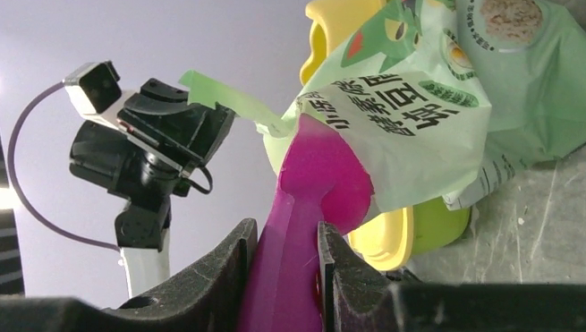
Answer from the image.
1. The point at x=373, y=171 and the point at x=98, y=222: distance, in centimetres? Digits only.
92.6
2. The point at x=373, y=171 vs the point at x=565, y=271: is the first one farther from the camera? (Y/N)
N
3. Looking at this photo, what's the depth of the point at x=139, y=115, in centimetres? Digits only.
41.0
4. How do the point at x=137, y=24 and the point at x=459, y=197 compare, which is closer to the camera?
point at x=459, y=197
